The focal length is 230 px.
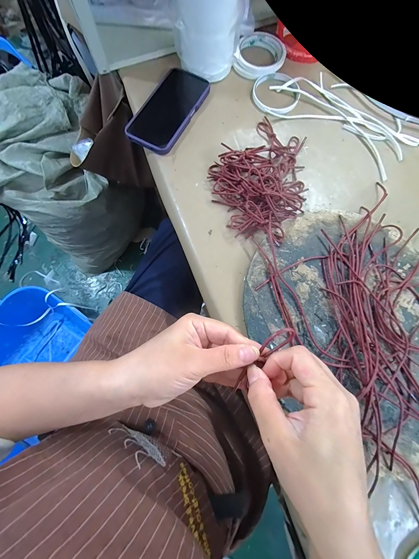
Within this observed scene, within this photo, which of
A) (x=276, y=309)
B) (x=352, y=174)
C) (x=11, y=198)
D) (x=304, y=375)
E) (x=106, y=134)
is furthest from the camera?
(x=11, y=198)

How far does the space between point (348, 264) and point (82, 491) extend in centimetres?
37.4

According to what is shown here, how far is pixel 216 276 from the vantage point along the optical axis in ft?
1.091

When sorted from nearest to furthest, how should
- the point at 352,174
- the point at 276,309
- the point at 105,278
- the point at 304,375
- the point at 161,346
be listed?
the point at 304,375, the point at 161,346, the point at 276,309, the point at 352,174, the point at 105,278

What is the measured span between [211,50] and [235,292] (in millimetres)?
375

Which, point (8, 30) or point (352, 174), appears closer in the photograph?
point (352, 174)

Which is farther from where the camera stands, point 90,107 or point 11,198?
point 11,198

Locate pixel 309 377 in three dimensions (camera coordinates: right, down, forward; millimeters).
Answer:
(72, 70, 164)

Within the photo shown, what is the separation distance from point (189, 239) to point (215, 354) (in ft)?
0.675

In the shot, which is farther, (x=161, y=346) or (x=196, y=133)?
(x=196, y=133)

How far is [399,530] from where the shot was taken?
269mm

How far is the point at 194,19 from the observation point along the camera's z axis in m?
0.316

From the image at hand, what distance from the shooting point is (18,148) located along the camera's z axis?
62.5 centimetres

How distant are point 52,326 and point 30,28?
1.029 m

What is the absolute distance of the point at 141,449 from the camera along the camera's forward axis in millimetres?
249

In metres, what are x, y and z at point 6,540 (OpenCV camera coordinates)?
(-0.127, 0.163, 0.143)

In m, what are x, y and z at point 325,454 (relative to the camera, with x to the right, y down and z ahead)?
(0.072, 0.109, 0.143)

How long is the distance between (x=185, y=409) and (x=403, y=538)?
11.49 inches

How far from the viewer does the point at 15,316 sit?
0.840 m

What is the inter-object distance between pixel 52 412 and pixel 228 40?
0.541 metres

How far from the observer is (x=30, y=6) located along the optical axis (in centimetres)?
68.6

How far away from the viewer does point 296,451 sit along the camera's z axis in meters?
0.149

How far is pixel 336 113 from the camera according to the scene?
385 mm
